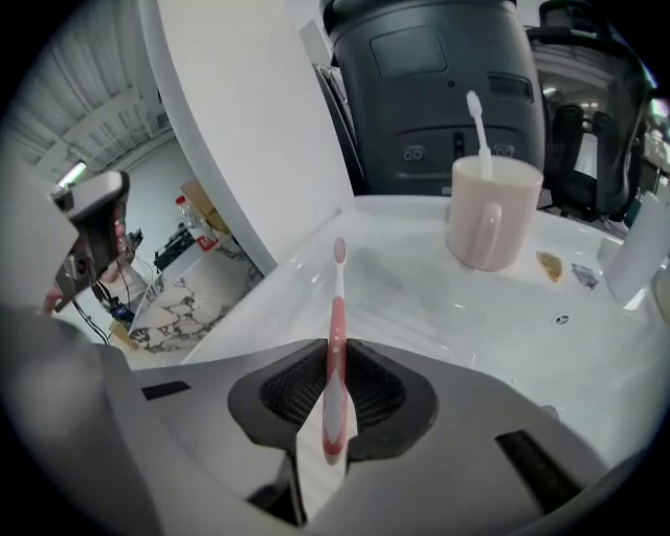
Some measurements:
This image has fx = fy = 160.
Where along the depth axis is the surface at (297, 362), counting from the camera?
7.1 cm
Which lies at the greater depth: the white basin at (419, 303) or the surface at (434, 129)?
The surface at (434, 129)
